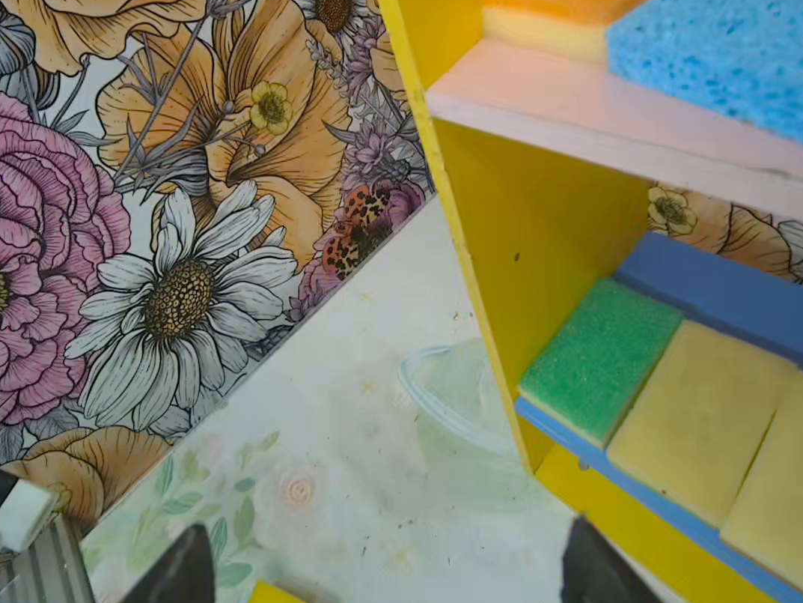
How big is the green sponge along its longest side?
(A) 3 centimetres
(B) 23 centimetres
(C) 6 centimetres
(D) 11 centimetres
(D) 11 centimetres
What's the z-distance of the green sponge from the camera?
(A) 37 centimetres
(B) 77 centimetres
(A) 37 centimetres
